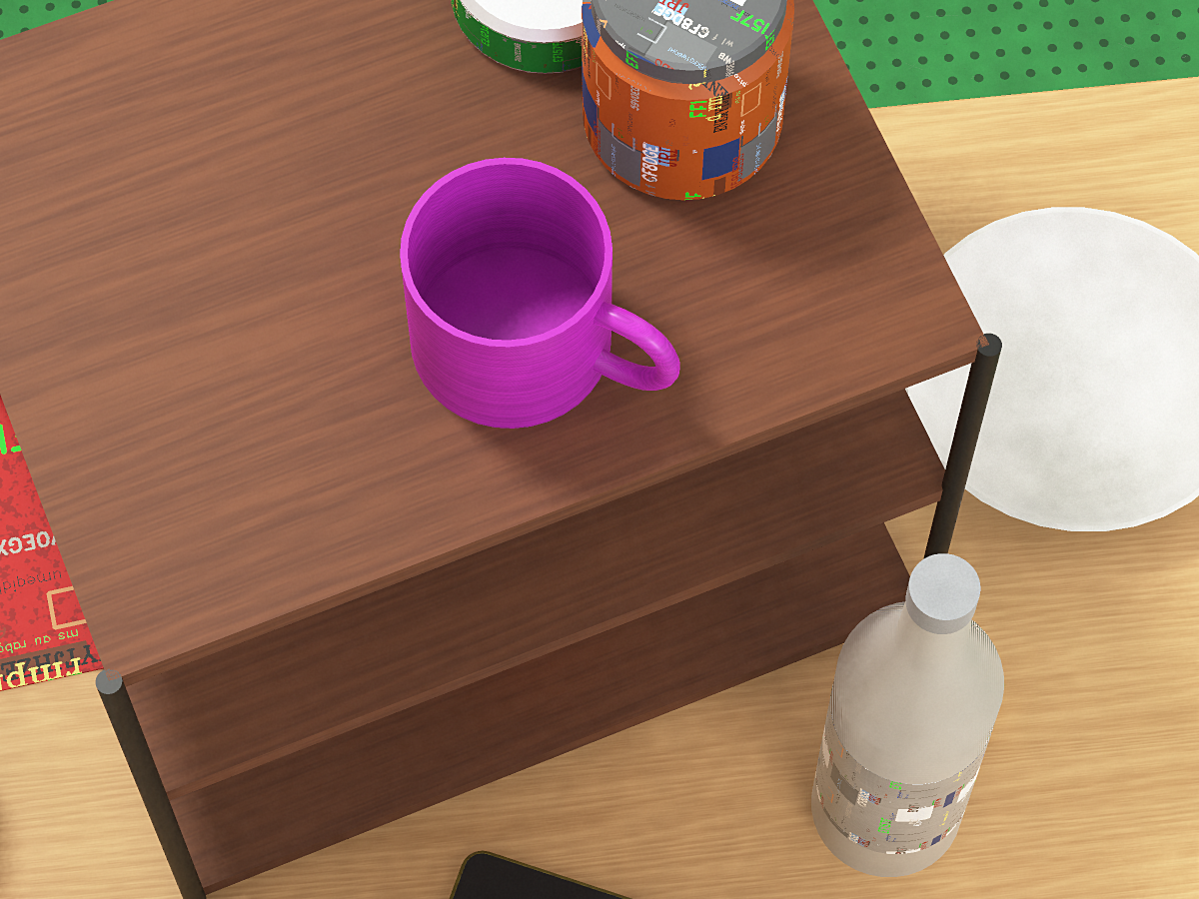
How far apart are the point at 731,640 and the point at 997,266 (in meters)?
0.255

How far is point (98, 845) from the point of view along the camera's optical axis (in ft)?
5.441

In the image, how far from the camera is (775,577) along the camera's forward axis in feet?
5.582

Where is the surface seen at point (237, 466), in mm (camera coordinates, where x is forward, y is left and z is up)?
(1390, 152, -7)

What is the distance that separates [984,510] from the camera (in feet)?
5.682

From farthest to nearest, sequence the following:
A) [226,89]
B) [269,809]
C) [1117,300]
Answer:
1. [1117,300]
2. [269,809]
3. [226,89]

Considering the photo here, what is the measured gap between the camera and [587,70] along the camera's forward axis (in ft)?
4.572

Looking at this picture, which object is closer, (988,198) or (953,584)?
(953,584)

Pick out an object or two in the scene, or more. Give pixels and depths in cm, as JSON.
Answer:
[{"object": "mug", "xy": [517, 284], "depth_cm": 142.0}, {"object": "bowl", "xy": [1078, 370], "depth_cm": 175.8}]

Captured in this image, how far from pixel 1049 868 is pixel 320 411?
0.482m

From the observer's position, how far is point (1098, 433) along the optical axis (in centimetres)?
174.4

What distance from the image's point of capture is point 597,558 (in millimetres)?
1540

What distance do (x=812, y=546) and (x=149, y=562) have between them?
33.7cm

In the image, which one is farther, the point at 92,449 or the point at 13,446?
the point at 13,446

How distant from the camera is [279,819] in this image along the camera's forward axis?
1649 millimetres

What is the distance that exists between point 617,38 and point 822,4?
150.5cm

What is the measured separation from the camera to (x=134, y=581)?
1370mm

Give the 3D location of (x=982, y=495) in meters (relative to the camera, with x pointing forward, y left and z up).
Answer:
(1.696, -0.196, -0.024)
